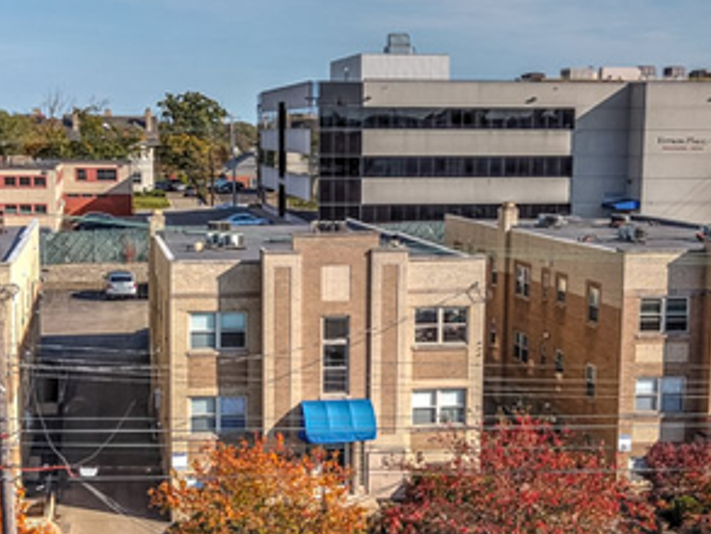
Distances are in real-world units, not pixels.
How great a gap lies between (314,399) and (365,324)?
286 centimetres

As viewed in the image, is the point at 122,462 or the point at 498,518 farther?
the point at 122,462

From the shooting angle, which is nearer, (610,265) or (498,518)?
(498,518)

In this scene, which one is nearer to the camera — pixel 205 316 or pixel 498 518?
pixel 498 518

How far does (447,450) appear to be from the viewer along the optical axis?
127ft

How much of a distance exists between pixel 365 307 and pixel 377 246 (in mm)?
1940

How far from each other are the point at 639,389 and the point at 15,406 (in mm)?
20168

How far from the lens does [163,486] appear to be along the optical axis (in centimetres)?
3331

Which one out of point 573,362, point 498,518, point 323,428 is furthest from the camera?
point 573,362

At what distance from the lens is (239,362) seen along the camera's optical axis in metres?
38.4

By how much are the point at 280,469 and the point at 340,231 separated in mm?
11649

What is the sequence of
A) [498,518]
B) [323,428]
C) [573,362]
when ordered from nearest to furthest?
[498,518]
[323,428]
[573,362]

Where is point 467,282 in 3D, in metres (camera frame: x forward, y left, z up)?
(39.53, -3.58, -0.52)

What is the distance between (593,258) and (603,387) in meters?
4.50

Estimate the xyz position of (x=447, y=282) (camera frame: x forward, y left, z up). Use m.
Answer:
(39.43, -2.95, -0.52)

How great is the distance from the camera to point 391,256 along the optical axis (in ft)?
126

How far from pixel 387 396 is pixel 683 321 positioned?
10.4 metres

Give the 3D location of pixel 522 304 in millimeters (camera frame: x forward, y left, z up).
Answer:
(49406, -6712, -1528)

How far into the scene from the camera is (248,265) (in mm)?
38320

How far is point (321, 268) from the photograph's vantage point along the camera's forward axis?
3838cm

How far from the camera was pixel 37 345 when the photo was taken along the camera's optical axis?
53.1 metres

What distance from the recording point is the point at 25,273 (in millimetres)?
45797

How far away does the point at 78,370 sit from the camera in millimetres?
53015
